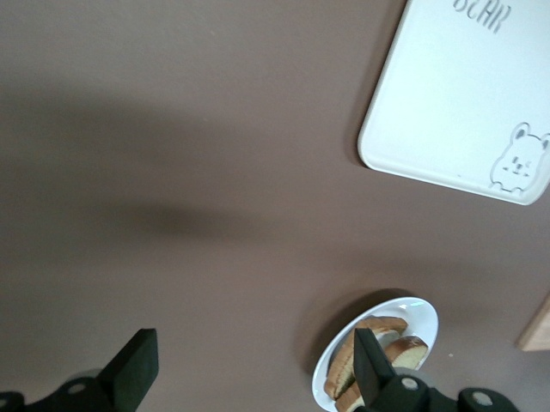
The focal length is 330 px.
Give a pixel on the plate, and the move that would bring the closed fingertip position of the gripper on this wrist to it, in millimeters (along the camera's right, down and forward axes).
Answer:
(421, 312), offset (225, 92, 331)

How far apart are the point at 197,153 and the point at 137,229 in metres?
0.090

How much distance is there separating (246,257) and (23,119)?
0.228 meters

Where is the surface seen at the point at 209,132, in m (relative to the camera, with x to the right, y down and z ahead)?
(-0.061, -0.069, 0.295)

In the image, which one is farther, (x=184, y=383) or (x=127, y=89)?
(x=184, y=383)

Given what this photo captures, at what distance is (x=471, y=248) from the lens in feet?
1.726

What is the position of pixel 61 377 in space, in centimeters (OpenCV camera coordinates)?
(-22.0, 17.0, 33.5)

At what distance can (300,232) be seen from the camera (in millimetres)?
380

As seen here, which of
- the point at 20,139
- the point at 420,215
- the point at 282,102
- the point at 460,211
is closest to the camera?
the point at 20,139

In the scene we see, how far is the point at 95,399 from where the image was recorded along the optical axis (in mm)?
98

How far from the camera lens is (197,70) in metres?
0.271

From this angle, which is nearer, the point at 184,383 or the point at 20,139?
the point at 20,139

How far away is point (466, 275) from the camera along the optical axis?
1.812 ft

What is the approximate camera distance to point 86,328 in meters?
0.324

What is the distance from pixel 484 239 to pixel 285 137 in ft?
1.318

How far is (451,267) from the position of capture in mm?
526

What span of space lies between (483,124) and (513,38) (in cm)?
9.8

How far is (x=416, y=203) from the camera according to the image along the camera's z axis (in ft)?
1.428
